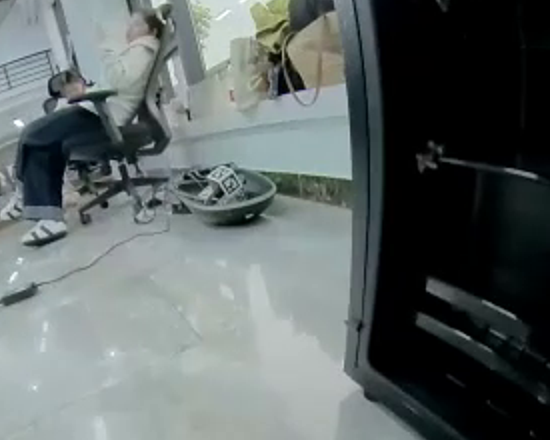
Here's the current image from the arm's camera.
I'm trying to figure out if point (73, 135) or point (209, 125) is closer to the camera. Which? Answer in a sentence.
Weighing point (73, 135) against point (209, 125) for camera distance, the nearer is point (73, 135).
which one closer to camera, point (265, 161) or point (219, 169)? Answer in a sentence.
Measured from the camera, the closer of point (265, 161) and point (219, 169) is point (219, 169).
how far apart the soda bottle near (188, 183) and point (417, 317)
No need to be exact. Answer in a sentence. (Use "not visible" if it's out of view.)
not visible
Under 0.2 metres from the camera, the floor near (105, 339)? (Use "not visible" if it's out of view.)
No
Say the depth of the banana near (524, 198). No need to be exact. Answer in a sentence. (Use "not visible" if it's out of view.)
not visible
